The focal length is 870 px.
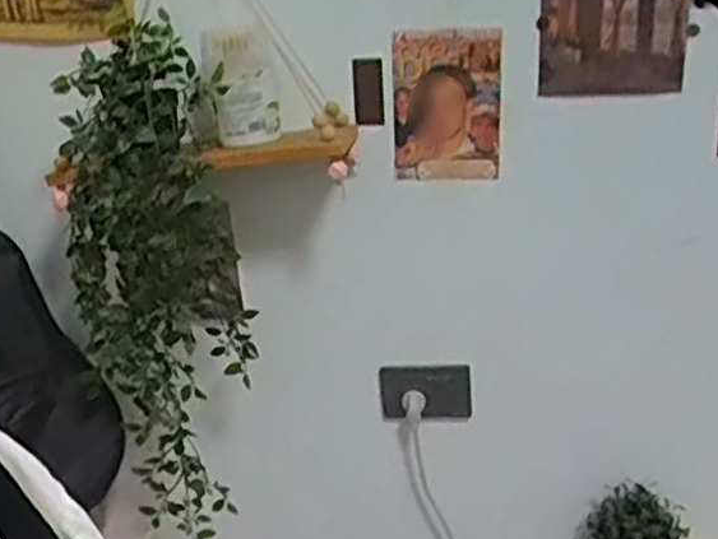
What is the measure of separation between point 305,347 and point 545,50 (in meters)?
0.57

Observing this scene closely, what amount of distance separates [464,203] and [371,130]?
7.79 inches

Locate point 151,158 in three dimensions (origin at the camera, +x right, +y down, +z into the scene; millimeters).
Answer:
(-260, -139, 1089)

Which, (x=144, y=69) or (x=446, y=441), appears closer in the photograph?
(x=144, y=69)

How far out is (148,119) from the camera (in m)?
1.09

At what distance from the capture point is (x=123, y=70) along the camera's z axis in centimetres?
110.9

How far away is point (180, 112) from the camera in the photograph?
1.15 metres

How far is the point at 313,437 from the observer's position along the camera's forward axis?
4.635 feet

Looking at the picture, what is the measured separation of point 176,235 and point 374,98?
346mm

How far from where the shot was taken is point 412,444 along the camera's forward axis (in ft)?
4.49

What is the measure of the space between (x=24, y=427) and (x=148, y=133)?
0.47 m

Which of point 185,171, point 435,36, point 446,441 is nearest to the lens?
point 185,171

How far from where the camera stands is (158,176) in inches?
42.93

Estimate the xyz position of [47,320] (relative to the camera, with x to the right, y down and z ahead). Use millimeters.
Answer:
(-451, 74, 1259)

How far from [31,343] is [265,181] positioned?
411 mm

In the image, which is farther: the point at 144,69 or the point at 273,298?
the point at 273,298

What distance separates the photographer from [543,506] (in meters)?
1.39

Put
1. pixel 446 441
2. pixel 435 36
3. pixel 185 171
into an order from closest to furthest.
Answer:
1. pixel 185 171
2. pixel 435 36
3. pixel 446 441

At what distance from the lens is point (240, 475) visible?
146.2 cm

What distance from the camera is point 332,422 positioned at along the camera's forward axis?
1388mm

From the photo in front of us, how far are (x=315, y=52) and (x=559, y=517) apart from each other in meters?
0.82

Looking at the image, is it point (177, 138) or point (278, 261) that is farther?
point (278, 261)

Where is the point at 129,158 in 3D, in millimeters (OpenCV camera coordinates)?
(-288, -139, 1091)
